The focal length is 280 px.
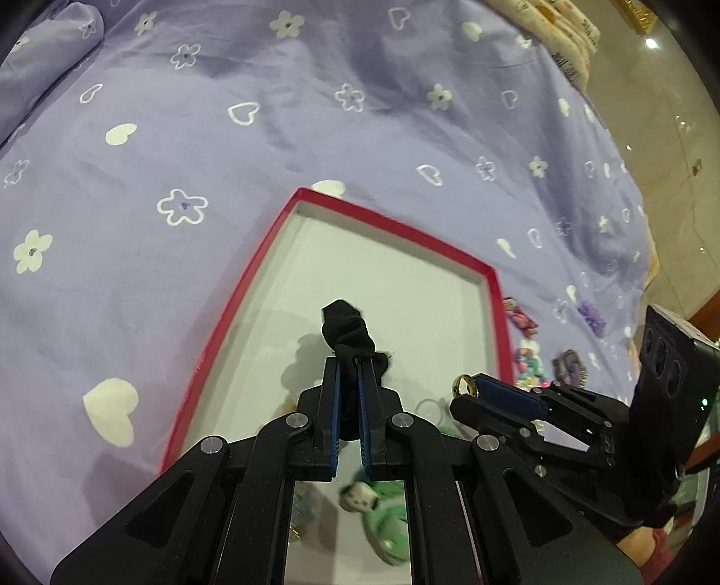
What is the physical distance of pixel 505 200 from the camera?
0.387 m

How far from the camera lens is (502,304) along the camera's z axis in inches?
9.09

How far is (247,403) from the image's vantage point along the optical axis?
0.144 m

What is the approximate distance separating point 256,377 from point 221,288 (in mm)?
62

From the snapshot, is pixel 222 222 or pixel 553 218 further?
pixel 553 218

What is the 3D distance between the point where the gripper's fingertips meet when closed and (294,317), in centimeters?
7.0

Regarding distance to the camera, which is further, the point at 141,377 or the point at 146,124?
the point at 146,124

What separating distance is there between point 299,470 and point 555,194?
1.986 ft

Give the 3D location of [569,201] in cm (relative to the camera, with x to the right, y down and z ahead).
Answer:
(45.3, -19.3, 40.8)

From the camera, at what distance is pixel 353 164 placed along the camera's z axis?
285mm

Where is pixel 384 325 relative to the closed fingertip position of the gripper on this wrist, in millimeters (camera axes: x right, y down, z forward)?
(29, -13, 79)

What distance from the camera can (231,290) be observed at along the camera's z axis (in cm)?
17.2

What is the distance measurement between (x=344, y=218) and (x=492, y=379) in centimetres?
18.2

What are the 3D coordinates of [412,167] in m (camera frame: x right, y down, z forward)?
(0.081, -0.160, 0.313)

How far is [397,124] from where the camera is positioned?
326mm

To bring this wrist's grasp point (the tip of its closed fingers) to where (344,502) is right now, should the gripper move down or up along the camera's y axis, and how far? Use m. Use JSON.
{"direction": "down", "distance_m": 0.081}

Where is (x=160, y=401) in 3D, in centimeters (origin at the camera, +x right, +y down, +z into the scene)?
(-10.1, 5.7, 11.8)

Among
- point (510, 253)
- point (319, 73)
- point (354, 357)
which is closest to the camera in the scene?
point (354, 357)

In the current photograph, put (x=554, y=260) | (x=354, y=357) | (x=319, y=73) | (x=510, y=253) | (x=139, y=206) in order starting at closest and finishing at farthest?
(x=354, y=357) < (x=139, y=206) < (x=319, y=73) < (x=510, y=253) < (x=554, y=260)

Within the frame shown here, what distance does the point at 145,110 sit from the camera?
0.195 meters

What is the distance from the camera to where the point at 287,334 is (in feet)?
0.586

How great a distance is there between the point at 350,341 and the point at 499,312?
17.6 centimetres

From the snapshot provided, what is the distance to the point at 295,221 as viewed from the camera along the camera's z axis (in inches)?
9.33

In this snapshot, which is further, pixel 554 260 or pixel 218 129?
pixel 554 260

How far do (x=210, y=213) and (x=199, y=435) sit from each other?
6.26 inches

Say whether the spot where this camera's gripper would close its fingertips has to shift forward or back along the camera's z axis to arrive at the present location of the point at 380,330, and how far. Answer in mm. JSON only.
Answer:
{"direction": "forward", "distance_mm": 75}

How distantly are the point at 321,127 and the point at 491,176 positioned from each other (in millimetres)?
290
